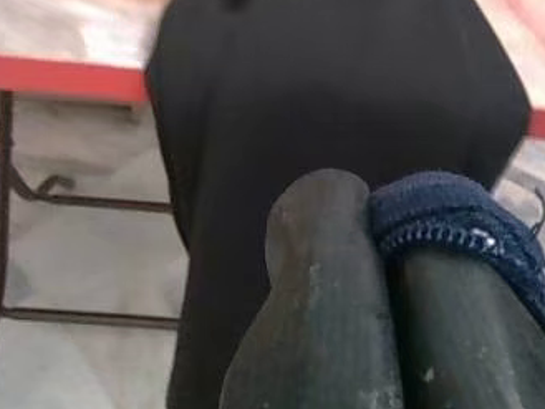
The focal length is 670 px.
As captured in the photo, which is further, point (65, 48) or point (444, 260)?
point (65, 48)

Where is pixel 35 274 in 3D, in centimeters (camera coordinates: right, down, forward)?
(-38.4, 11.3, 112.3)

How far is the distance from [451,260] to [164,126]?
0.225m

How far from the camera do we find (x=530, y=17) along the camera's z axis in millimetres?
369

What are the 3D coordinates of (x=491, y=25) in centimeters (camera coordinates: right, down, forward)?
(11.0, -9.0, 32.4)

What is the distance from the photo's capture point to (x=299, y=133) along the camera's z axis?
278 millimetres

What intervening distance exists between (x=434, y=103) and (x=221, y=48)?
0.093 metres

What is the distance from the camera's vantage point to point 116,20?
32.0 centimetres

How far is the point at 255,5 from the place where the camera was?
0.988ft

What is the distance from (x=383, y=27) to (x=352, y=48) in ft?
0.084

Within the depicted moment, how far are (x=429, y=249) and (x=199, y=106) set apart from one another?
0.214 metres

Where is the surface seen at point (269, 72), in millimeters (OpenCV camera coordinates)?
(-1, -55, 275)

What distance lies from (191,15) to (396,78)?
95mm

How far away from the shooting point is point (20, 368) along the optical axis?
98.8cm

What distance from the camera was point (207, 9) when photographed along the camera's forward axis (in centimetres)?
29.8

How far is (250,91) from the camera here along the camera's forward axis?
27.3 centimetres

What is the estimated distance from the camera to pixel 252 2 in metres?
0.302

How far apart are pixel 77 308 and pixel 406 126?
895mm

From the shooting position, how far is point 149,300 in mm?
1102

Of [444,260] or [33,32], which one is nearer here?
[444,260]
